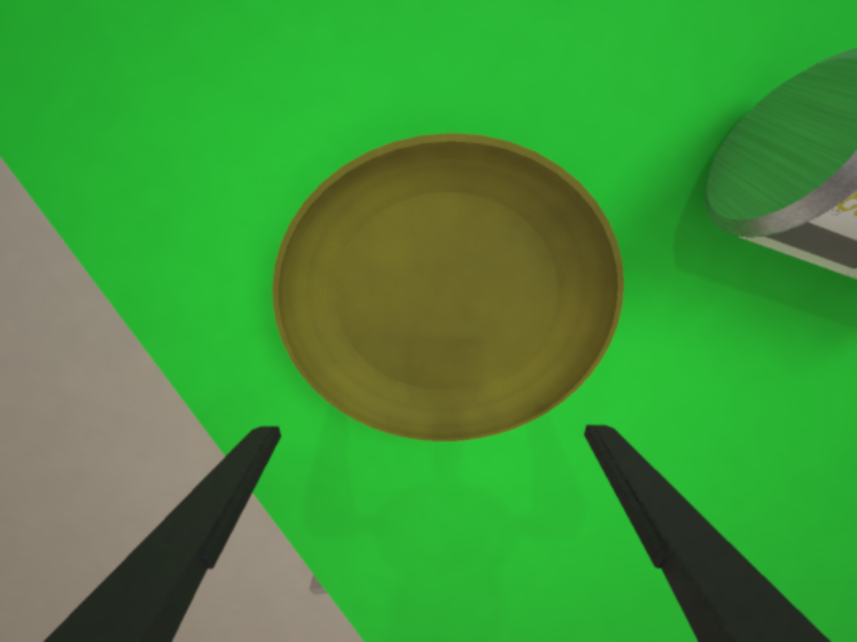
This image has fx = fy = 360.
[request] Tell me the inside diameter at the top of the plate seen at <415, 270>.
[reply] 5.5 inches.
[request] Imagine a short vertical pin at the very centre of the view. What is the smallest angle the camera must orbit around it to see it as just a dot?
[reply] 31 degrees.
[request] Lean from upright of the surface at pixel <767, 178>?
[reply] 0 degrees.
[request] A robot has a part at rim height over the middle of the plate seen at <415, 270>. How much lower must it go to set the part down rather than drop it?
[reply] 0.6 inches.
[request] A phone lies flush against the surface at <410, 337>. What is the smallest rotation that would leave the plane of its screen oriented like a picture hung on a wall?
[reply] 90 degrees.
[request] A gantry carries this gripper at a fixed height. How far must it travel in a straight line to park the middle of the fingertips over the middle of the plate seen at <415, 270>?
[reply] 0.3 inches.
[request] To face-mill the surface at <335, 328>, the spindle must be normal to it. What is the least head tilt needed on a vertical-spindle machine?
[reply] 21 degrees.
